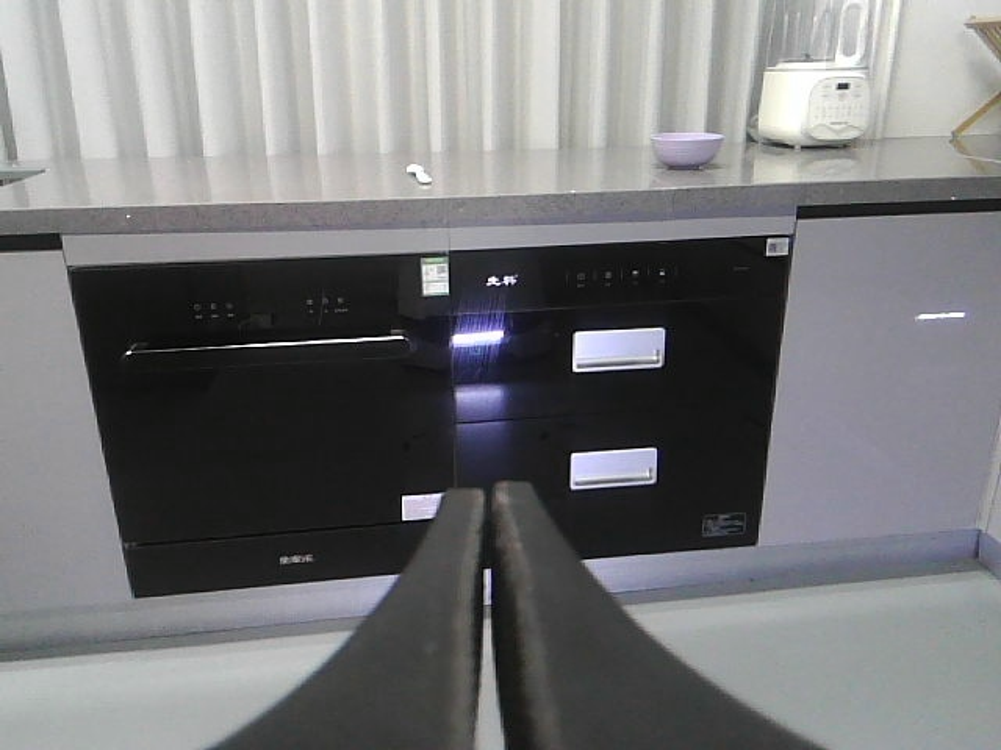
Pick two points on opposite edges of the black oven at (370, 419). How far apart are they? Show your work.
True span: about 115.5 cm
Opposite edges: (101, 431), (771, 402)
Span in the image = sqrt((771 - 101)^2 + (431 - 402)^2) = 671 px
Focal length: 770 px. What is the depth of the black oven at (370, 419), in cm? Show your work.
Depth = focal length * true span / span in the image = 770 * 115.5 / 671 = 132.5 cm
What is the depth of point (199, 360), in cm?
123.3
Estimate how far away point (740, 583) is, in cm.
156.0
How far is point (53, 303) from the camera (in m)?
1.185
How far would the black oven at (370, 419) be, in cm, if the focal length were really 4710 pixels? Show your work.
Depth = focal length * true span / span in the image = 4710 * 115.5 / 671 = 810.7 cm
